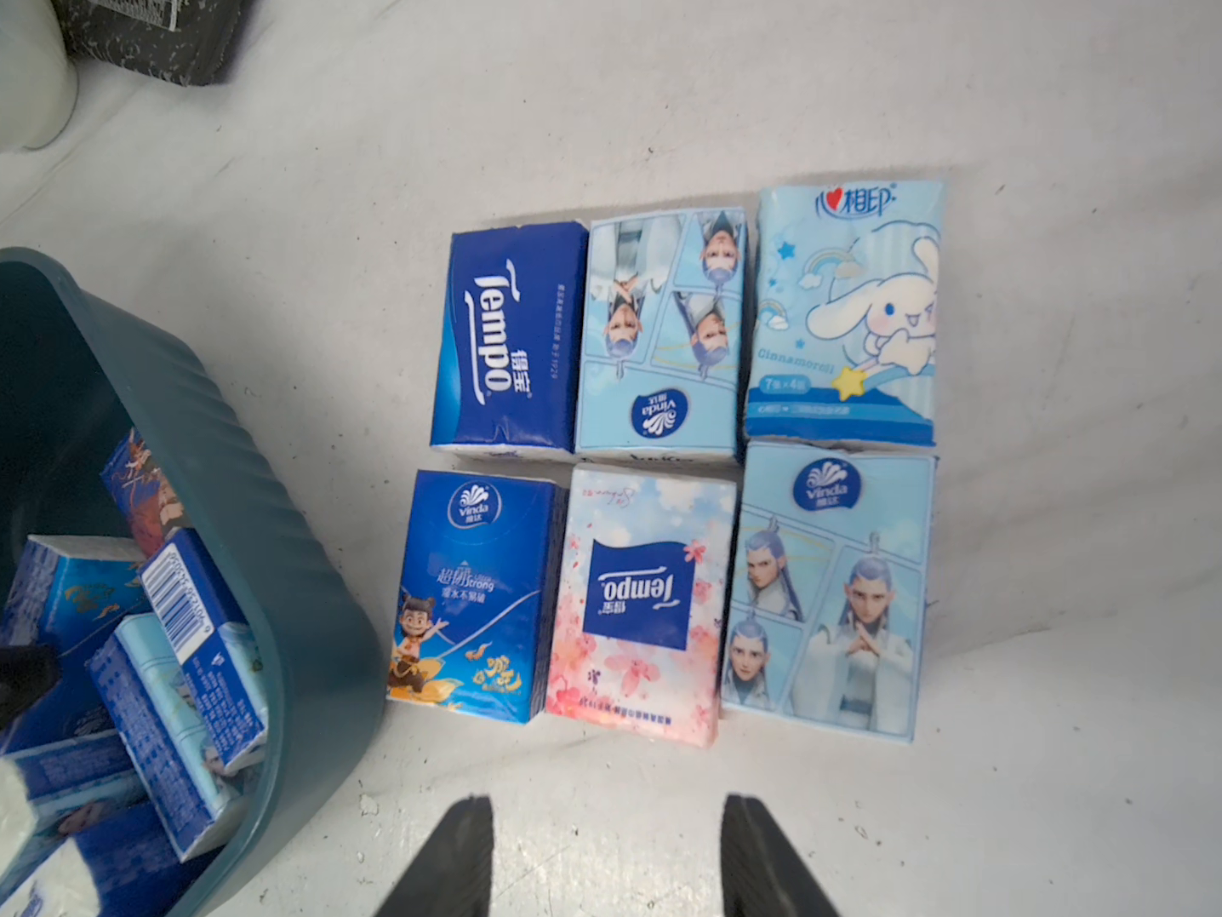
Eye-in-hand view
- object width the pink blossom Tempo packet at 648,527: 5 centimetres
- the dark teal storage box at 29,374 range from camera: 26 centimetres
